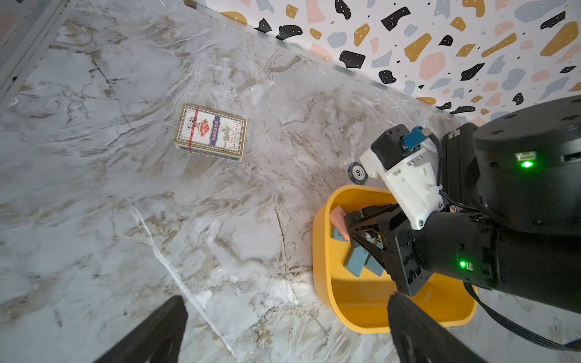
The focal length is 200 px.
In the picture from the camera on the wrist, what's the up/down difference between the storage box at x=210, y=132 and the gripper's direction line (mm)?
25 millimeters up

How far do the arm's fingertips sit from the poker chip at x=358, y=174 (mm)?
About 307 millimeters

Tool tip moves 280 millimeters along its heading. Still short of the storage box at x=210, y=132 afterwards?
No

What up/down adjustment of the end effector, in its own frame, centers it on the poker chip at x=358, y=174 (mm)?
56 millimeters down

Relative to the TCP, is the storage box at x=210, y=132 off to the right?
No

